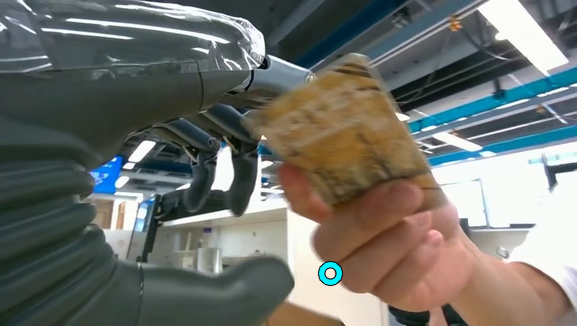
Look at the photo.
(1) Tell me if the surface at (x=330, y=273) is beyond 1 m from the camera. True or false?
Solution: False
